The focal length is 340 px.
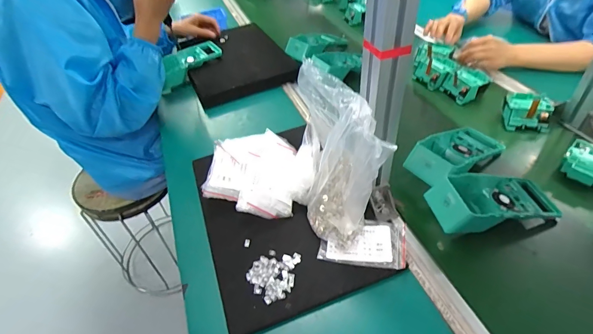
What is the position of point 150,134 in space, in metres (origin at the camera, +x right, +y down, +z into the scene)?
(-0.360, -0.081, 0.843)

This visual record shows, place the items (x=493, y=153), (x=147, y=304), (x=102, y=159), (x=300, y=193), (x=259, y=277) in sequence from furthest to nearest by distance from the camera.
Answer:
(x=147, y=304) > (x=102, y=159) > (x=493, y=153) > (x=300, y=193) > (x=259, y=277)

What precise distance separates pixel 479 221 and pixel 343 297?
21.8cm

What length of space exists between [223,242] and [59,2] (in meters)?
0.543

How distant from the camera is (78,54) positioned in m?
0.648

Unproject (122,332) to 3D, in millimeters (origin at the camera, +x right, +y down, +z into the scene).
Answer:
(-693, 657, 1358)

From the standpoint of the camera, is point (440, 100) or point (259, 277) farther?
point (440, 100)

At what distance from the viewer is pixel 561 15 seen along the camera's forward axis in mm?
829

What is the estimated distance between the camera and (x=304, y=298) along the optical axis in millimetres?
446

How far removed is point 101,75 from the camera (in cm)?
67.6

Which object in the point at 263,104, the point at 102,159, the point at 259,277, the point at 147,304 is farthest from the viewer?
the point at 147,304

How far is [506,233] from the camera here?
1.751 feet

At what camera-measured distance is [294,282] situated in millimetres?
460

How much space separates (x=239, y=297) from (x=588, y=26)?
930mm

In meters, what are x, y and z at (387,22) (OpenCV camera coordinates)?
(0.095, -0.151, 0.357)

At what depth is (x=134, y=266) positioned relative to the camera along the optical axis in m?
1.379

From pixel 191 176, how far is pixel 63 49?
362mm

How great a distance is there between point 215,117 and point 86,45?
278mm

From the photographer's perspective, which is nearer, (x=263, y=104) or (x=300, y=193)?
(x=300, y=193)

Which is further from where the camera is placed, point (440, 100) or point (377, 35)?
point (440, 100)

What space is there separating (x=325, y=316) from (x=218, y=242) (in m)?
0.193

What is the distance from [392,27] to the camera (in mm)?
361

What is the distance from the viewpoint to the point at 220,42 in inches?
39.28
